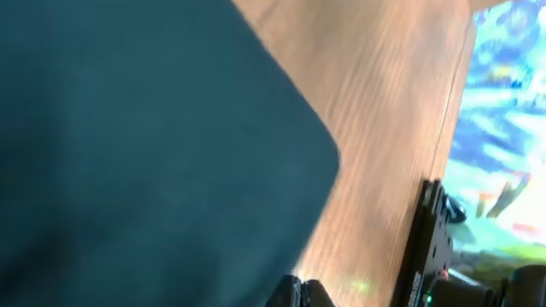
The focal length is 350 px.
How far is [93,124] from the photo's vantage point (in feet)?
0.377

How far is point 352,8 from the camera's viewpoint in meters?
0.327

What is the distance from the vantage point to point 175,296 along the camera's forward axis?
0.122 metres

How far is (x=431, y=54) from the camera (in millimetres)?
471

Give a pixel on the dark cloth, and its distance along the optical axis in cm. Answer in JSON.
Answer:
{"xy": [107, 158], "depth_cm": 11.6}

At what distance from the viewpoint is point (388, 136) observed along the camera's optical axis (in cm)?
37.0

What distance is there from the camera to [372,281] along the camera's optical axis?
0.333 meters

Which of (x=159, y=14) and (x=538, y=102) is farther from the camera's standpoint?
(x=538, y=102)

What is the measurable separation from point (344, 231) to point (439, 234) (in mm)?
161

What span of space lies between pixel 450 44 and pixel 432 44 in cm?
8.8

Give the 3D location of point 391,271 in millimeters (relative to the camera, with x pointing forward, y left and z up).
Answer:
(362, -127, -127)

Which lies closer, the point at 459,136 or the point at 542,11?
the point at 542,11

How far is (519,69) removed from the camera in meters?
0.686

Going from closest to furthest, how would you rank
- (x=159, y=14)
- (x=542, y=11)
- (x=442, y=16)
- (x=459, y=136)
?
(x=159, y=14) → (x=442, y=16) → (x=542, y=11) → (x=459, y=136)

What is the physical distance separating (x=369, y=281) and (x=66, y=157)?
0.295 meters

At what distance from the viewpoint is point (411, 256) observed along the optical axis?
0.376m

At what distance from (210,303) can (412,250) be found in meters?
0.313

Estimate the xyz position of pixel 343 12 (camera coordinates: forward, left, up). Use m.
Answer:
(0.316, -0.064, 0.126)
